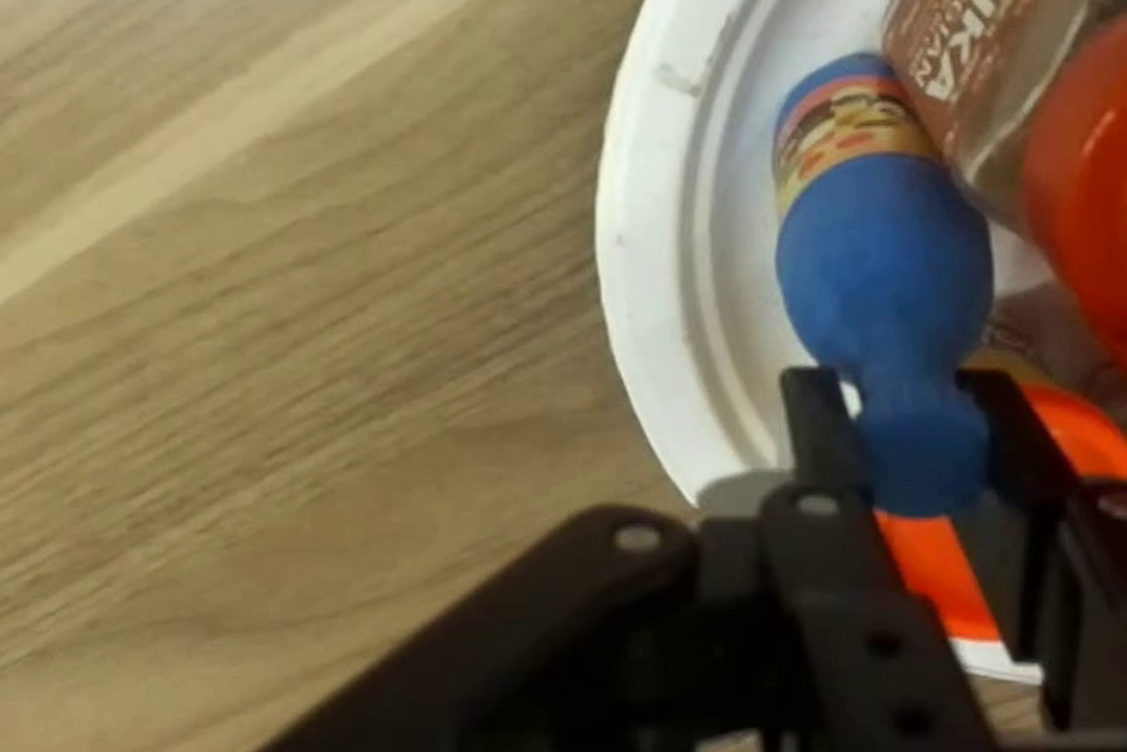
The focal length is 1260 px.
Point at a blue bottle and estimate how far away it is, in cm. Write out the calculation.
Position in the image: (884, 268)
Endpoints: (796, 331), (988, 242)
Size in pixels = √((988 - 796)² + (331 - 242)²) = 212 px
Real size ≈ 3.1 cm
Distance from the camera = focal length · real size / size in pixels = 1260 · 3.1 / 212 = 18.4 cm
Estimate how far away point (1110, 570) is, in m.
0.115
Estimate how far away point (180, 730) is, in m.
0.320
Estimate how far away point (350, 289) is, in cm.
26.5
